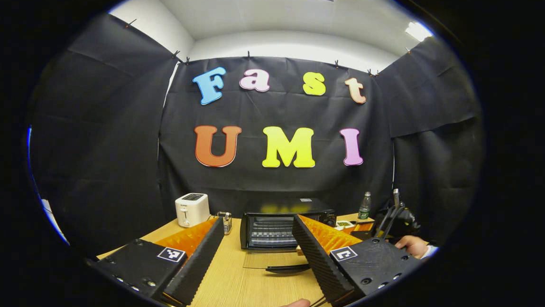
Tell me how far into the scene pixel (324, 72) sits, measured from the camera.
It's roughly 39.5 inches from the lens.
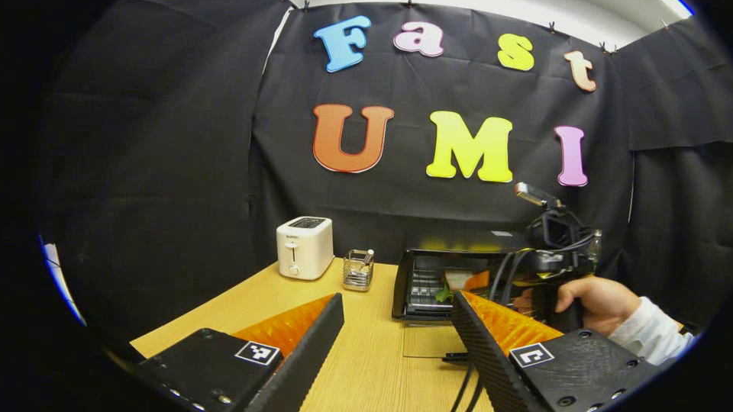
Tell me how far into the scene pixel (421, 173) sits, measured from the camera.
It's roughly 32.3 inches from the lens.
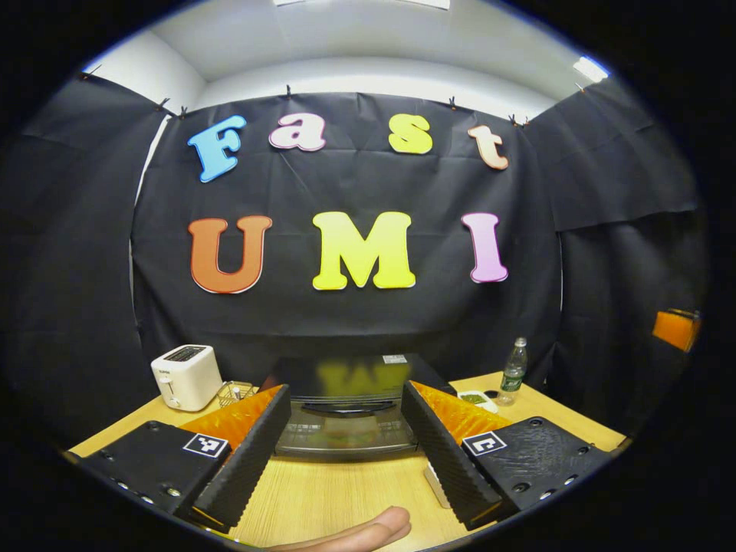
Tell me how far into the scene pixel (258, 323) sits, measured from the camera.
It's roughly 27.1 inches from the lens.
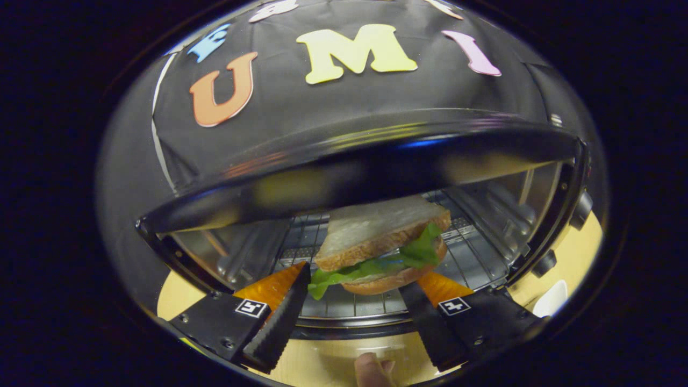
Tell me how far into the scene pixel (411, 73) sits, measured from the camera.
It's roughly 15.6 inches from the lens.
